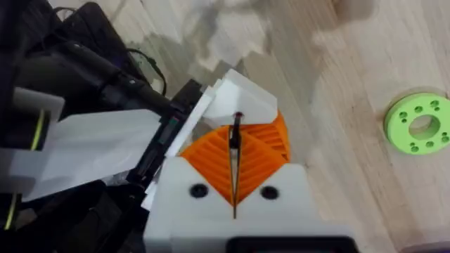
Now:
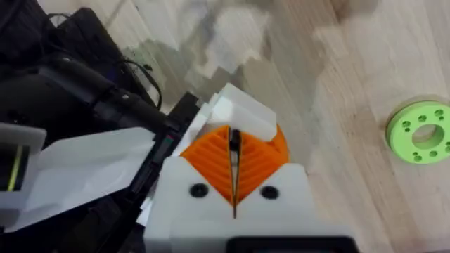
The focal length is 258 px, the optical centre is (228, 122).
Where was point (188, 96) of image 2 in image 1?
[191, 83]
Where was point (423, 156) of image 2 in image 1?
[420, 146]
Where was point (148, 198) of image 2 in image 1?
[153, 182]
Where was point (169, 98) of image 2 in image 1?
[172, 91]
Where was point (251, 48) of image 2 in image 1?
[252, 42]
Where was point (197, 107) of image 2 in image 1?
[201, 93]
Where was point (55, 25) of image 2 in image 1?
[62, 19]
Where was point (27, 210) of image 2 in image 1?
[42, 180]
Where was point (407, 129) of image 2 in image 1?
[404, 120]
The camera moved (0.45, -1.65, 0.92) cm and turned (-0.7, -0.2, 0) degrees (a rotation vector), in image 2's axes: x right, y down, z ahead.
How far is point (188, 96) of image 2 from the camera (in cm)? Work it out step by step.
Match in image 1: (191, 83)
Lens distortion: small
Corrected for the turn = (191, 83) rotated by (0.7, 0.2, 0) degrees = (192, 80)
Disparity in y = 80 - 96 = -16 px
Pixels from centre = 80 - 122 = -42 px
Depth = (focal length * move down - pixels from centre * move ahead) / disparity = (258 * (-1.65) - (-42) * 0.92) / (-16) = (-425.7 - (-38.64)) / (-16) = -387.06 / (-16) = 24.2 cm
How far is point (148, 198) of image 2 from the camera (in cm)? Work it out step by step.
Match in image 1: (153, 182)
Lens distortion: small
Corrected for the turn = (153, 182) rotated by (0.7, 0.2, 0) degrees = (154, 179)
Disparity in y = 179 - 198 = -19 px
Pixels from centre = 179 - 122 = 57 px
Depth = (focal length * move down - pixels from centre * move ahead) / disparity = (258 * (-1.65) - 57 * 0.92) / (-19) = (-425.7 - 52.44) / (-19) = -478.14 / (-19) = 25.2 cm
